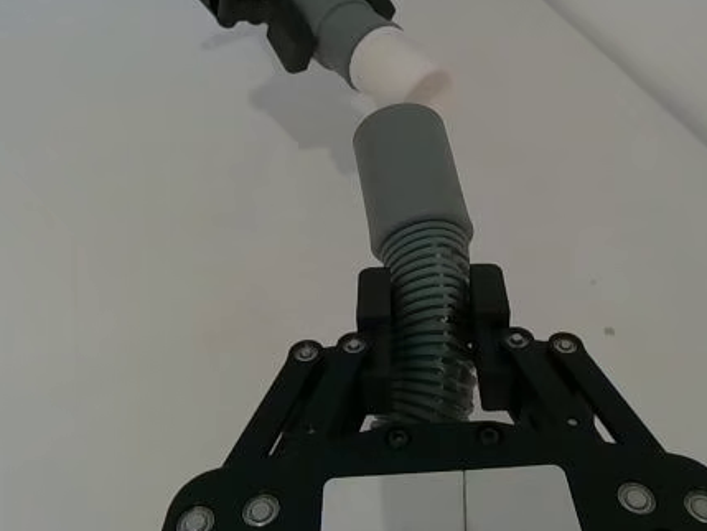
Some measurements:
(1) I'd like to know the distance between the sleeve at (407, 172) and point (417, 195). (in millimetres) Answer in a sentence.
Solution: A string stretched from the sleeve at (407, 172) to point (417, 195) would measure 8 mm.
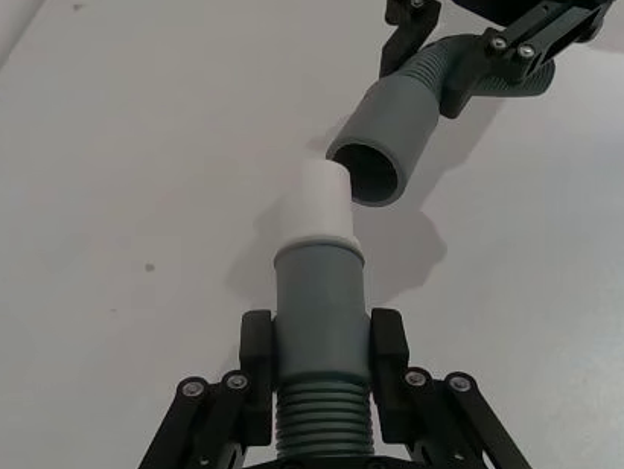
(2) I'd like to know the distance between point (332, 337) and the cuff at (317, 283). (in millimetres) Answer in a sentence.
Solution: A string stretched from point (332, 337) to the cuff at (317, 283) would measure 15 mm.
